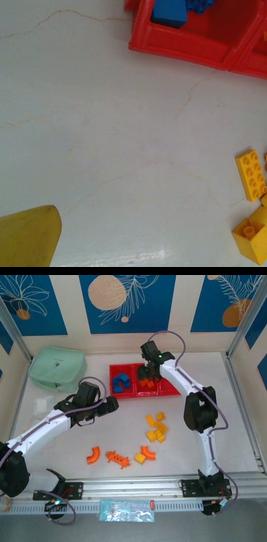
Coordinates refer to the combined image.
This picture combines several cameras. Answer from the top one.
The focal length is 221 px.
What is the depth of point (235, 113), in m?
0.297
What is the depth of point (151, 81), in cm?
24.2
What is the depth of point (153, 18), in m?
0.212
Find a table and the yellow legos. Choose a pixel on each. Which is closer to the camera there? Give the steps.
Table: at (99, 140), depth ≈ 21.4 cm
Yellow legos: at (251, 175), depth ≈ 28.9 cm
Comparison: 21.4 < 28.9
Closer: table
